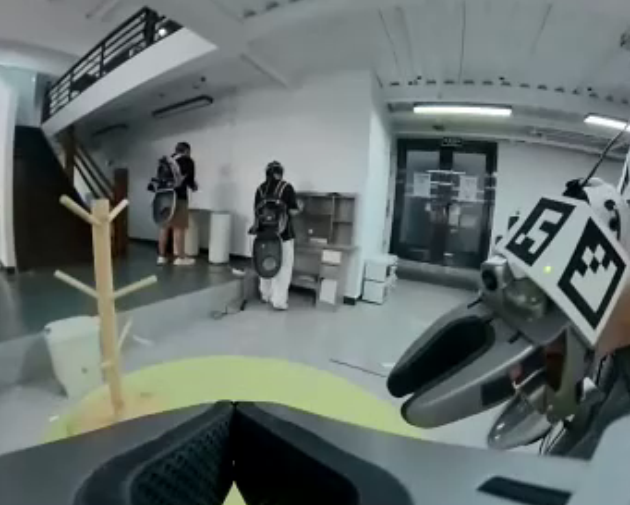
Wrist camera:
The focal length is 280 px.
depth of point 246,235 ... 13 feet
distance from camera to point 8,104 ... 5 feet
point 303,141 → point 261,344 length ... 8 feet
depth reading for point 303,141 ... 11 feet
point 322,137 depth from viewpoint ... 11 feet
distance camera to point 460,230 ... 17 feet
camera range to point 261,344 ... 7 feet
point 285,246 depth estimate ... 10 feet
